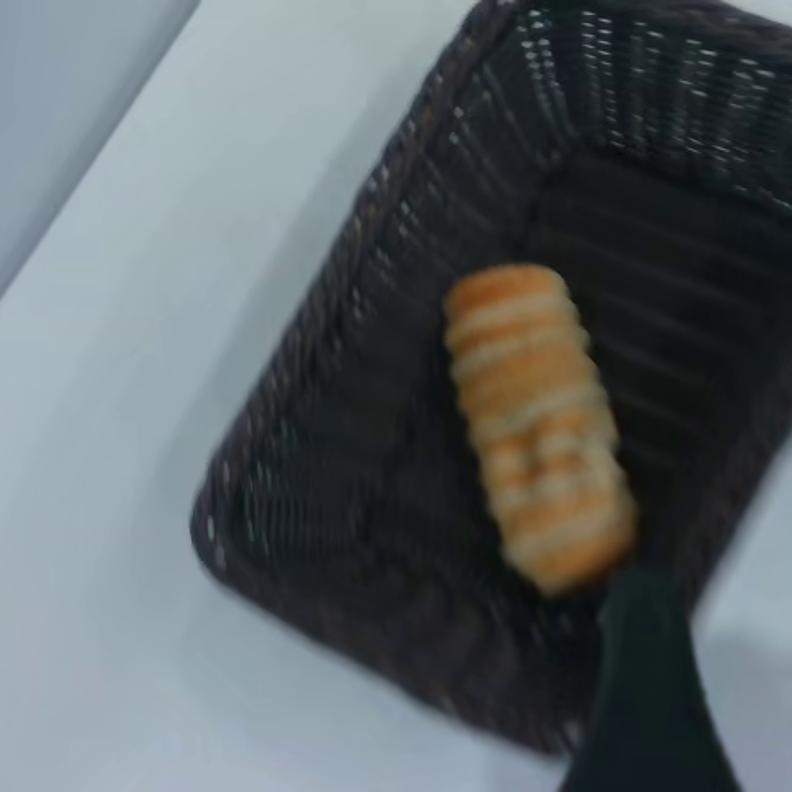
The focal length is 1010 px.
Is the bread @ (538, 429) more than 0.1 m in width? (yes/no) no
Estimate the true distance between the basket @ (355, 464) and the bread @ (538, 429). 9.7 cm
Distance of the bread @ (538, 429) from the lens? 45.1 cm
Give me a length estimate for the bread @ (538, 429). 15.2 cm
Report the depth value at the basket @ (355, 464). 49.0 cm
